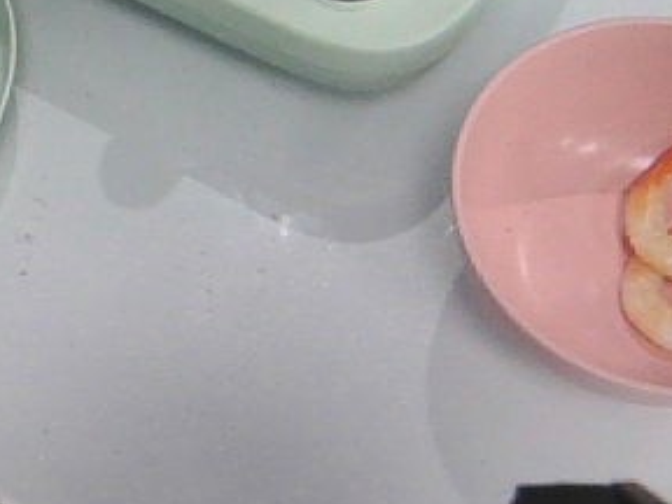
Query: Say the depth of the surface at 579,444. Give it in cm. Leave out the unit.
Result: 39.7
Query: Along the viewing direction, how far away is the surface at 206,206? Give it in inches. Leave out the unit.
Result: 16.9
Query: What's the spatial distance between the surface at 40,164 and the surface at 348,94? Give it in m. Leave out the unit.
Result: 0.123
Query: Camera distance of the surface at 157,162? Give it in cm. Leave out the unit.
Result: 43.5
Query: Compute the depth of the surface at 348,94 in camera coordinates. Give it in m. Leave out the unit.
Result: 0.453
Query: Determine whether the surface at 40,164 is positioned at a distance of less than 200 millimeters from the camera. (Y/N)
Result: N
